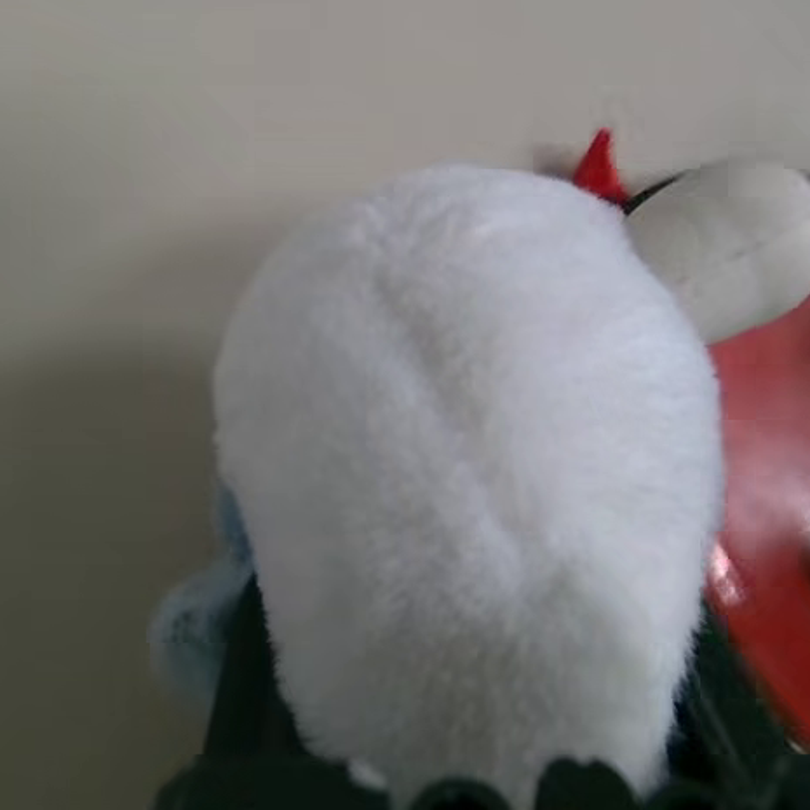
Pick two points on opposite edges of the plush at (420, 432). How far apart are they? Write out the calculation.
True size: about 5.4 cm
Edges: (216, 368), (716, 527)
Apparent size = sqrt((716 - 216)^2 + (527 - 368)^2) = 525 px
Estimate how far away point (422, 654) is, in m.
0.059
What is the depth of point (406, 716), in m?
0.060
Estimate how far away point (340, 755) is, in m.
0.061
